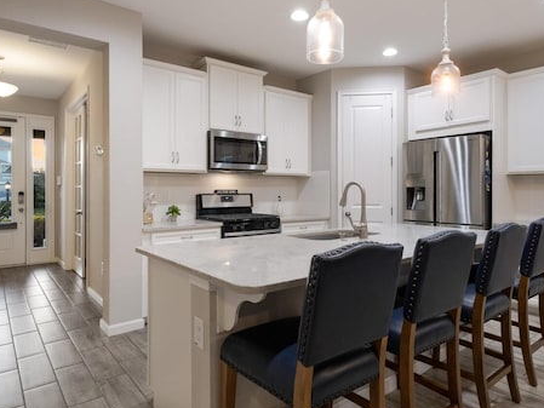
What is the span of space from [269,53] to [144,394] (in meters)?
3.54

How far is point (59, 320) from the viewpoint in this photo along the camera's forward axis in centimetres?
348

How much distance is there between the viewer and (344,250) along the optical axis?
120 centimetres

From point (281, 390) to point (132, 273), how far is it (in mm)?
2308

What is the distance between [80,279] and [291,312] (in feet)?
13.2

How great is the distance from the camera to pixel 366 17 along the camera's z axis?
3.29 meters

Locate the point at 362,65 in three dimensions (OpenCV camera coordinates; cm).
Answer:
(113, -172, 457)

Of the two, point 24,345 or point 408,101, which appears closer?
point 24,345

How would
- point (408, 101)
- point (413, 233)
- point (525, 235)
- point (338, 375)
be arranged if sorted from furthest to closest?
point (408, 101) > point (413, 233) > point (525, 235) > point (338, 375)

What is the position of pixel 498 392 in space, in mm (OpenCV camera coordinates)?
(1354, 1125, 2276)

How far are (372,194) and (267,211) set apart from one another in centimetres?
140

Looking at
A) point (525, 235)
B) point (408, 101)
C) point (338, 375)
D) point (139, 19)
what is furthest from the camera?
point (408, 101)

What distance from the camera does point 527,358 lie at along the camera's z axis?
234 cm

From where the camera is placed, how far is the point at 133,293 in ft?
10.7

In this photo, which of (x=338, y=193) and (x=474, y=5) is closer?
(x=474, y=5)

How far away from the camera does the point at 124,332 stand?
10.5 ft

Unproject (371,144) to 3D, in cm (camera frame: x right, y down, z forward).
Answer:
(124, -75, 463)

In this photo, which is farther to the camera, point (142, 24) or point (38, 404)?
point (142, 24)

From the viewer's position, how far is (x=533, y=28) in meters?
3.44

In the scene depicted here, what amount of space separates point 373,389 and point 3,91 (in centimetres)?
485

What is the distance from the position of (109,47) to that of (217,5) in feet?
3.16

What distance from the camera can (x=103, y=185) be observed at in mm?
3344

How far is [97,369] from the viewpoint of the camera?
257cm
